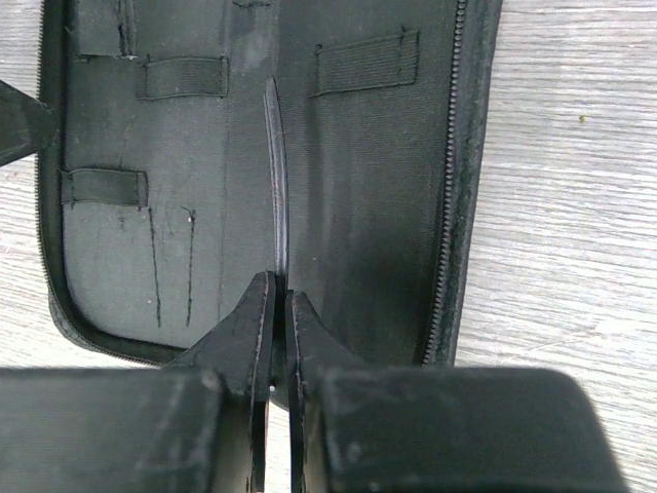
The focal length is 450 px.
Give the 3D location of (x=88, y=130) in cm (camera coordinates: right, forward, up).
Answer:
(-11.1, 19.6, 5.3)

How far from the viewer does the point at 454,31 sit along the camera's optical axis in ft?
0.432

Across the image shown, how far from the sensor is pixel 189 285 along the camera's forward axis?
0.197 m

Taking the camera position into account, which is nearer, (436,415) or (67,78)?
(436,415)

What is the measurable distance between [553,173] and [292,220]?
0.096 m

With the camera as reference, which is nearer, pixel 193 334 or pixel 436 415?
pixel 436 415

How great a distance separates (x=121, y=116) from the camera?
19.3 centimetres

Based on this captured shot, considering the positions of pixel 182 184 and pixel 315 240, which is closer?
pixel 315 240

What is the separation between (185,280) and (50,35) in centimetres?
12.4

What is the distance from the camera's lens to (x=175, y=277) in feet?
0.650

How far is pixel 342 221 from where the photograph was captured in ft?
0.525

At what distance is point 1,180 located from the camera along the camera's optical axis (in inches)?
8.98

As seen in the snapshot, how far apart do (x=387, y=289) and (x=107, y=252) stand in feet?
0.444

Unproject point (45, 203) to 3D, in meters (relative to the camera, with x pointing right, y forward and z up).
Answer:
(-0.132, 0.196, 0.020)

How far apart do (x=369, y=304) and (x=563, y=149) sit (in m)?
0.088

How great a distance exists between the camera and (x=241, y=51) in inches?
7.01

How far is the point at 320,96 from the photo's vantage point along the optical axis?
0.531 feet

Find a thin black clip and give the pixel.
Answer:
[275, 174]
